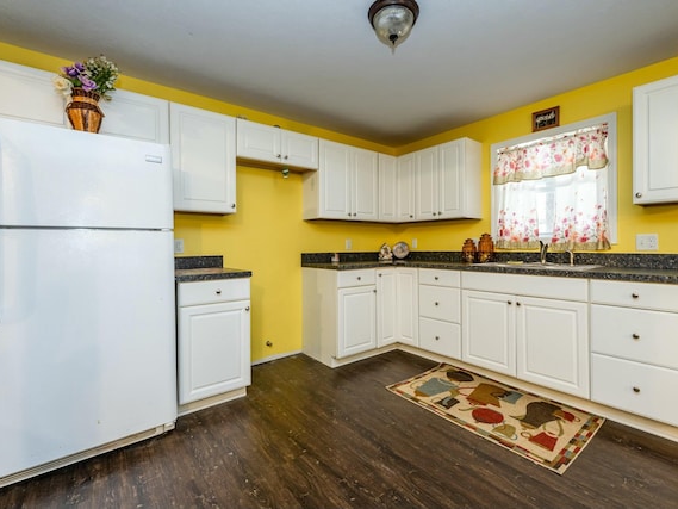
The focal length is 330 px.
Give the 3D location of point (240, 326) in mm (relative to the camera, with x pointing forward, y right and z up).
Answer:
(2459, -723, -527)

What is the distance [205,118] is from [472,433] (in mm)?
2885

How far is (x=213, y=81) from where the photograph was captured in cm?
260

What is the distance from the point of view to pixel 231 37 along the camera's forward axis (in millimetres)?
2042

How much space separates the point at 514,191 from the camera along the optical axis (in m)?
3.04

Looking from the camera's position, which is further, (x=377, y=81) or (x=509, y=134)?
(x=509, y=134)

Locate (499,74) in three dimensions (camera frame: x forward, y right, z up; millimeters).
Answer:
(2399, 1212, 1351)

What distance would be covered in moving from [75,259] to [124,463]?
3.61ft

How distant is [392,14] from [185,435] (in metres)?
2.62

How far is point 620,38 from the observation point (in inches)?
76.4

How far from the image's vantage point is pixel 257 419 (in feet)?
7.17

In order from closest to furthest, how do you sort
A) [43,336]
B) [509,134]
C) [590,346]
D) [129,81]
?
[43,336]
[590,346]
[129,81]
[509,134]

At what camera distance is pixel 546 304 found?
225 centimetres

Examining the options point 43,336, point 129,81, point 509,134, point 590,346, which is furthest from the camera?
point 509,134

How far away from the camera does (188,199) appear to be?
2.54m

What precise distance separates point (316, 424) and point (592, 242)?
8.17 feet

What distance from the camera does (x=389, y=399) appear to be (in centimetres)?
238

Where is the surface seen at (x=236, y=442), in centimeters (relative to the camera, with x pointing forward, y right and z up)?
(193, -59, -109)

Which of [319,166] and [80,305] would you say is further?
[319,166]

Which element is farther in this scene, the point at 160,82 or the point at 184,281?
the point at 160,82

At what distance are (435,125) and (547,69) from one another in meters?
1.27

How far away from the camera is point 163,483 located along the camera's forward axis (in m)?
1.62

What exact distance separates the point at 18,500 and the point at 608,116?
4.25m
